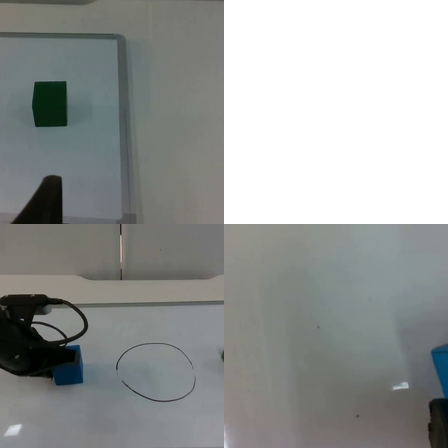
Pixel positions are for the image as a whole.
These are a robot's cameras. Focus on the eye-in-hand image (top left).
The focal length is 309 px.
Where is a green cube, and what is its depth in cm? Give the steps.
Position in the image: (50, 103)
Edges: (49, 81), (49, 126)
Span in pixels = 126 - 81 = 45 px
Real span ≈ 6.7 cm
Distance = focal length * real span / span in pixels = 309 * 6.7 / 45 = 46.0 cm
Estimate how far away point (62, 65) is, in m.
0.563
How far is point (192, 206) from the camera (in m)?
0.384
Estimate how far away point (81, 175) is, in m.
0.414
